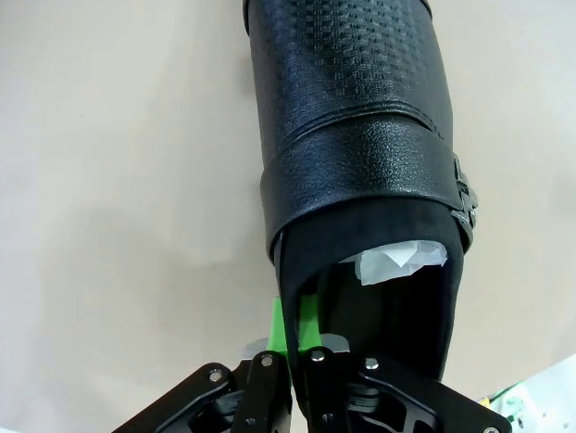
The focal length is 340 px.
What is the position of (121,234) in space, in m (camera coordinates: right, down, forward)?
(-0.096, 0.010, 0.179)

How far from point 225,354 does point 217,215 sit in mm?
96

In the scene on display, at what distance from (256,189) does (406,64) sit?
101mm

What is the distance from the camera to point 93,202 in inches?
6.78

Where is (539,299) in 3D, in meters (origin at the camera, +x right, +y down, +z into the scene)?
(0.200, 0.065, 0.210)

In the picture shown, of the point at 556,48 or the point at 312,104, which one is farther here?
the point at 556,48

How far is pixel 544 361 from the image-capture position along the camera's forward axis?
0.236m

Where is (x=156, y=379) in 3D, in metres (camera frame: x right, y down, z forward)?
(-0.097, 0.119, 0.214)

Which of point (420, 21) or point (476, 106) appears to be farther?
point (476, 106)

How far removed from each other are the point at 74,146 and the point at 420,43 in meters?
0.179

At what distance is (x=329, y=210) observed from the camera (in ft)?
0.287

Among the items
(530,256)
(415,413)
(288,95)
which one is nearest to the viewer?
(415,413)

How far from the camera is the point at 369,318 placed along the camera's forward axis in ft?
0.441

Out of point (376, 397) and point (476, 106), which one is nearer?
point (376, 397)

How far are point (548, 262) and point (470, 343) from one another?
0.286ft

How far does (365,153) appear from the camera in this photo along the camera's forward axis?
0.086 meters

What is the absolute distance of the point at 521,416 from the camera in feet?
1.218

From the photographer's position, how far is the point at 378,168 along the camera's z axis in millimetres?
85

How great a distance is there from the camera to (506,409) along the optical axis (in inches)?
15.86

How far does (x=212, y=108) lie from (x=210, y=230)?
0.213 feet

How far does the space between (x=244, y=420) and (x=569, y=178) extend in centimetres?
25.0

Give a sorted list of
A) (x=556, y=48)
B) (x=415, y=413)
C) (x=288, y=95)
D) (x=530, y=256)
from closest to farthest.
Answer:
(x=415, y=413) → (x=288, y=95) → (x=556, y=48) → (x=530, y=256)

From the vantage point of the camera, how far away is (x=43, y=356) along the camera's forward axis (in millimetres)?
208
